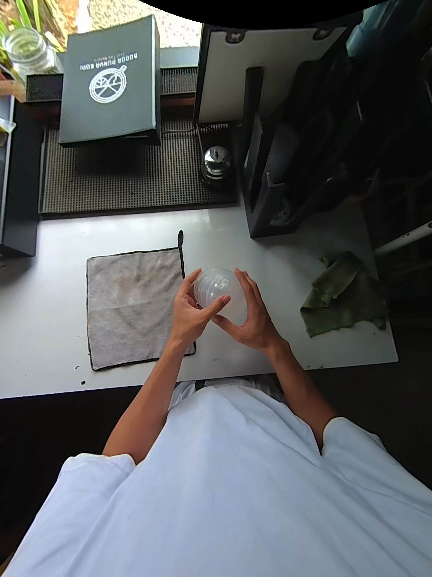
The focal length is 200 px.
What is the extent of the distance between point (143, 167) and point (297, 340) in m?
0.574

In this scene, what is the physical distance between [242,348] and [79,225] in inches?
19.70

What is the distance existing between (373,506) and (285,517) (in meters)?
0.092

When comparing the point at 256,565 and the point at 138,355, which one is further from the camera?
the point at 138,355

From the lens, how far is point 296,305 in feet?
1.529

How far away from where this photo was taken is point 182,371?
436 millimetres

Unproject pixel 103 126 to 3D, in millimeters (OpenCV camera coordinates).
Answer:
(-258, -372, 452)

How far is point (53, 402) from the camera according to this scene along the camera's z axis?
1.429 meters

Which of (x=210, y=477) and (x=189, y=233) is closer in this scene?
(x=210, y=477)

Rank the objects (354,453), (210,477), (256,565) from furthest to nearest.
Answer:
(354,453)
(210,477)
(256,565)

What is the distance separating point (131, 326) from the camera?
1.491ft

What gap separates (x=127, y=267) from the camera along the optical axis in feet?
1.562

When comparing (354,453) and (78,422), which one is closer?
(354,453)

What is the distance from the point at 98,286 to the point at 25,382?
0.855 ft

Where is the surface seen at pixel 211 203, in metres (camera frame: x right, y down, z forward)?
(-0.012, -0.224, 0.521)

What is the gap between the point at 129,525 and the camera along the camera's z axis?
0.181 metres

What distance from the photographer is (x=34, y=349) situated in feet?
1.514

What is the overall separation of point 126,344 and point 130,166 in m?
0.436

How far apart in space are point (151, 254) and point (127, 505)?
1.383 ft

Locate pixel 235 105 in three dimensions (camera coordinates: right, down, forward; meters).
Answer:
(0.045, -0.418, 0.449)

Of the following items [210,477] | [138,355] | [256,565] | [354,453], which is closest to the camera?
[256,565]

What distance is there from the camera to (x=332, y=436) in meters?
0.323

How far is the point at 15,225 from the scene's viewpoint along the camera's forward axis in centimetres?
43.6
